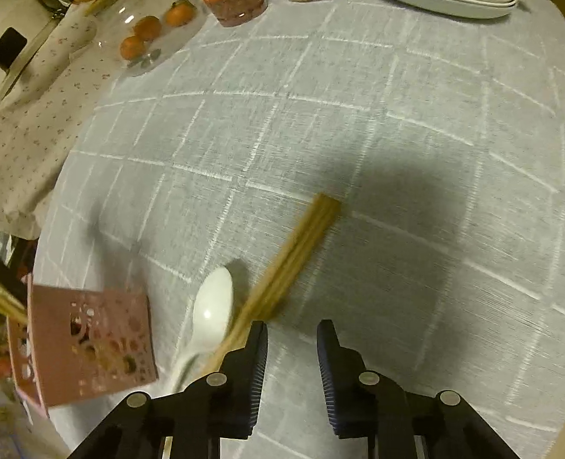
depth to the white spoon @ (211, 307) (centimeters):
14.6
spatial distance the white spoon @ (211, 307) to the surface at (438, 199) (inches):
5.6
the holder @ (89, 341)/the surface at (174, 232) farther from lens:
surface at (174, 232)
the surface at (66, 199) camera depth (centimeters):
26.1
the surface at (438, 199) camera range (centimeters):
13.1
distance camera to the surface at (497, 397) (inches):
3.6
